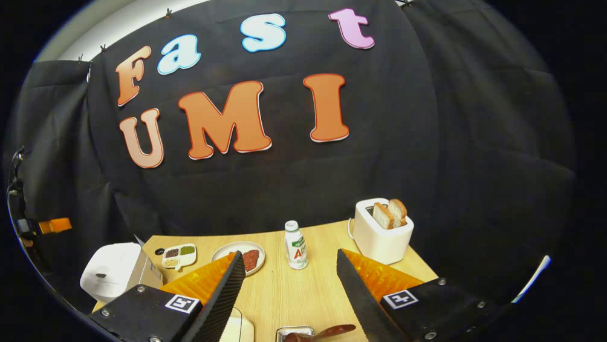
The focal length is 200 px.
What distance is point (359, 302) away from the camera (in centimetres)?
8.7

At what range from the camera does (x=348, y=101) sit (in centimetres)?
73.4

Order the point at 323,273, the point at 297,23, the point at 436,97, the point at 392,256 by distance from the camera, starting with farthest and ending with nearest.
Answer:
the point at 436,97 > the point at 297,23 > the point at 323,273 > the point at 392,256

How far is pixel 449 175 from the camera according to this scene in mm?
739

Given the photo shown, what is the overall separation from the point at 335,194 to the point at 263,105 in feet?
1.69

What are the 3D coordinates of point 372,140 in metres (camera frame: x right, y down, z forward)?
(0.295, -0.144, 0.790)

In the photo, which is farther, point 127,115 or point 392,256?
point 127,115

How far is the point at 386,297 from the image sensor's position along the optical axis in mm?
70

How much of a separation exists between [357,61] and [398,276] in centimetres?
86.0

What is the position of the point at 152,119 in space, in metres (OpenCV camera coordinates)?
(-0.690, -0.269, 0.666)

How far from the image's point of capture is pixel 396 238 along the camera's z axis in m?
0.45

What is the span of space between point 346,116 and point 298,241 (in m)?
0.56

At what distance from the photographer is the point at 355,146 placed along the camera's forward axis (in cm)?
79.1

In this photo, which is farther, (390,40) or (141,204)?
(141,204)

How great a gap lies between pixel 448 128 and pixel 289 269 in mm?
949

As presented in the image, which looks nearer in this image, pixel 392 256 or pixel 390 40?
pixel 392 256

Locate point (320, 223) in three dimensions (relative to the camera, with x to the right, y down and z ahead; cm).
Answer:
(8.0, 27.5, 88.1)

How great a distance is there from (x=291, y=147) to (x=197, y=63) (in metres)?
0.60

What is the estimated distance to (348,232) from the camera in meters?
0.72

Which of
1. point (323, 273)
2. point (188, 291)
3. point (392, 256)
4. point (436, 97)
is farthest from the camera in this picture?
point (436, 97)

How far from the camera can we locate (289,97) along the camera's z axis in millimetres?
709

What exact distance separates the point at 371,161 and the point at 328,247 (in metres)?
0.45

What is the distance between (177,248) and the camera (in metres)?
0.67
